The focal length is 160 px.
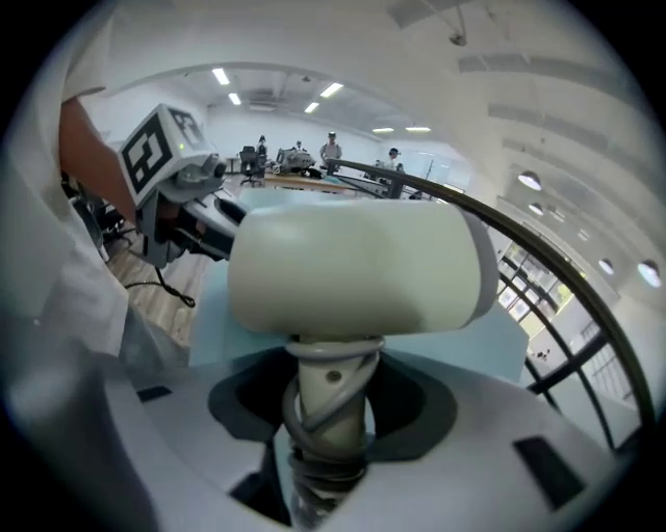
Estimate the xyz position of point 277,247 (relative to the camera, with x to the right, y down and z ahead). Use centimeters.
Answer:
(-2.3, -0.9, 6.2)

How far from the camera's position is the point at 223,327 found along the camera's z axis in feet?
0.623

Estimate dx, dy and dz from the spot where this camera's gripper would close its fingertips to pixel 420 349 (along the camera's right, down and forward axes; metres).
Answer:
(0.156, 0.086, 0.126)

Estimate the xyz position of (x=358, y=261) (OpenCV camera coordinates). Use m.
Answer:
(0.010, -0.003, 0.062)

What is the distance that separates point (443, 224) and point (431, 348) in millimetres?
269

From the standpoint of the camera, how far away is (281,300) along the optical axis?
0.064 metres

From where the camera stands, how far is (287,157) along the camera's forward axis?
4.915 feet

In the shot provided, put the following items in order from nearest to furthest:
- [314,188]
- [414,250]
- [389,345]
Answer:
[414,250], [389,345], [314,188]

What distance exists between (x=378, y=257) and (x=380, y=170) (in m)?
1.447

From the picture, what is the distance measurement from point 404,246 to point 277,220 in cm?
5.5

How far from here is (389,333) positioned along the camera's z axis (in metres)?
0.069

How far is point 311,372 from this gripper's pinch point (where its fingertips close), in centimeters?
3.8

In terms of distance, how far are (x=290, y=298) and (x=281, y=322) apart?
0.014 meters

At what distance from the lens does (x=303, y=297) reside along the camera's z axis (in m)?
0.064

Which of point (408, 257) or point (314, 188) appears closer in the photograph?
point (408, 257)

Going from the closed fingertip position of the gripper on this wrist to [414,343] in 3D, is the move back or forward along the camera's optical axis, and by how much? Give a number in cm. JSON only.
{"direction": "forward", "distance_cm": 13.5}

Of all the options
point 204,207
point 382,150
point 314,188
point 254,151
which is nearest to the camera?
point 204,207

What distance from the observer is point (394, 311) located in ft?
0.211

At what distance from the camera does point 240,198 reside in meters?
0.626

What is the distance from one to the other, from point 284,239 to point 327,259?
0.063ft

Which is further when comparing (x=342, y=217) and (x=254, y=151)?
(x=254, y=151)

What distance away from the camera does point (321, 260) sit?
0.062m

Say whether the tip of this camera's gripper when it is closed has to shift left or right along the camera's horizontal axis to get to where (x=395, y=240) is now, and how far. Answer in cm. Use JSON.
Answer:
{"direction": "right", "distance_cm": 3.2}

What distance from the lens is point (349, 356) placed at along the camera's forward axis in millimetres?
68

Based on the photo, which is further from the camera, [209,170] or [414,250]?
[209,170]

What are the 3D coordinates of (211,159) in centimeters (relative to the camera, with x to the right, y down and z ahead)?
(-13.0, -11.6, 12.1)

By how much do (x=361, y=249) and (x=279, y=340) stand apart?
0.641 ft
